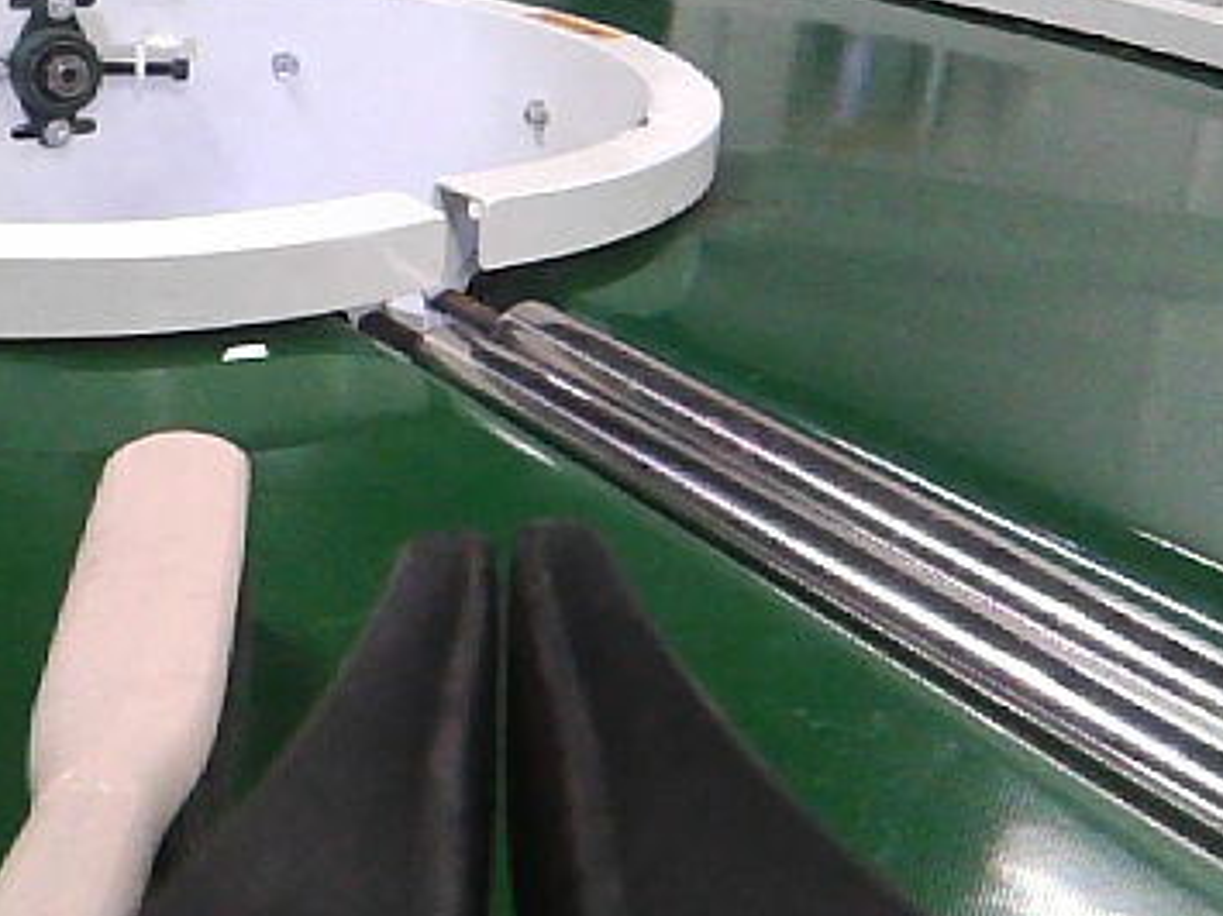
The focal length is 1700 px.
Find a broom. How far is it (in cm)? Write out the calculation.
Location: (129, 662)
Endpoints: (30, 758), (179, 811)
Apparent span = sqrt((179 - 30)^2 + (811 - 758)^2) = 158 px
True span ≈ 3.0 cm
Distance from the camera = focal length * true span / apparent span = 1700 * 3.0 / 158 = 32.3 cm
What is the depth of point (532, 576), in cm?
10.6
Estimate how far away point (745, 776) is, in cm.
8.2
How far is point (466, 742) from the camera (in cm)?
9.2
